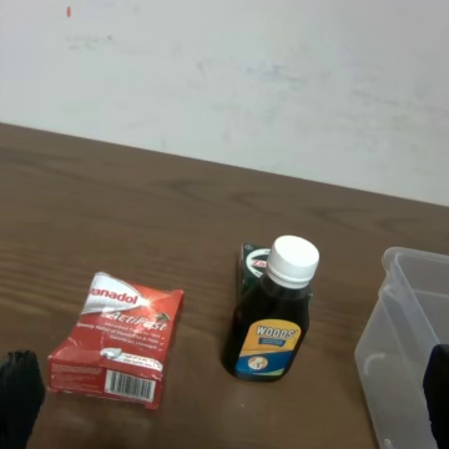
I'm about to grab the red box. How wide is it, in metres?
0.063
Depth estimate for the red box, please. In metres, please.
0.255
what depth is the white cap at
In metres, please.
0.244
